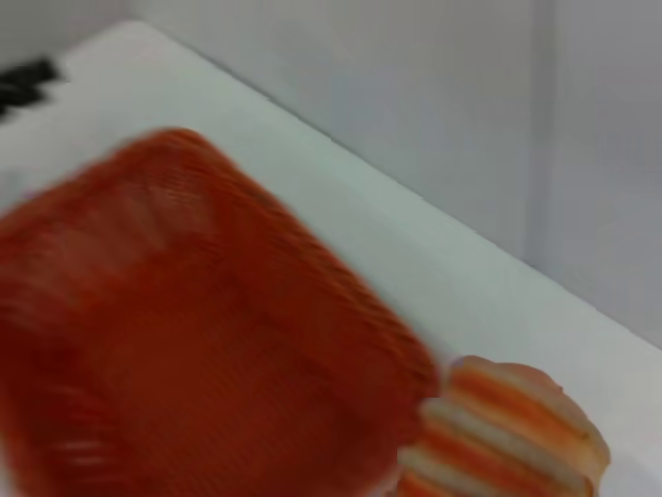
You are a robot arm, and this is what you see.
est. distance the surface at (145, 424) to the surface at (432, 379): 7.9 inches
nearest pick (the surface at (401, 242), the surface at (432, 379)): the surface at (432, 379)
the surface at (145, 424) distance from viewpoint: 15.9 inches
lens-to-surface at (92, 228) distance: 17.5 inches
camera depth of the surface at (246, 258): 17.7 inches
